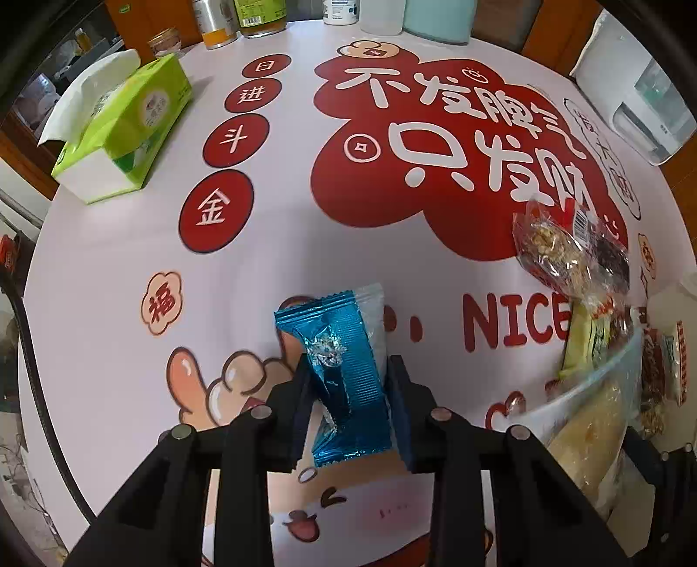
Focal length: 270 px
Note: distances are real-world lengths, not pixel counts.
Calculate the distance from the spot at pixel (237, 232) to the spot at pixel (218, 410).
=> 0.102 m
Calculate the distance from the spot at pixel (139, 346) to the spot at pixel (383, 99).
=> 0.262 m
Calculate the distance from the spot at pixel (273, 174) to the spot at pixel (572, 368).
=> 0.232 m
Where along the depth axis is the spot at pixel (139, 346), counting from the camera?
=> 0.129 m
